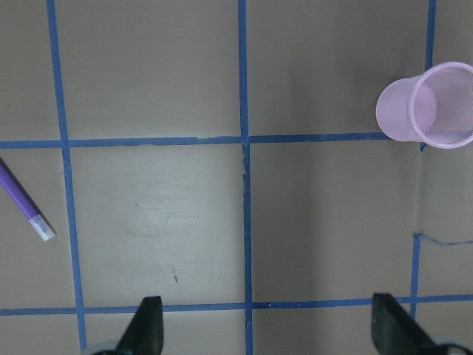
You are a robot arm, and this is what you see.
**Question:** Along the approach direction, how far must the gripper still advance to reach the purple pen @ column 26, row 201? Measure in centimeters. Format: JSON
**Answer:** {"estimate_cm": 29.9}

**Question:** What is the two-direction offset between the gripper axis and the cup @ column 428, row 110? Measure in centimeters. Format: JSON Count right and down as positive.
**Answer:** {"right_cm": 23.4, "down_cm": -11.4}

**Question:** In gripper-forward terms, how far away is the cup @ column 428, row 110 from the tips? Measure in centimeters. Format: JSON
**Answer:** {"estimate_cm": 30.5}

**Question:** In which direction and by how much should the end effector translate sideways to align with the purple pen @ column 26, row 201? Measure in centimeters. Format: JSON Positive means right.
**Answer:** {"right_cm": -30.1}

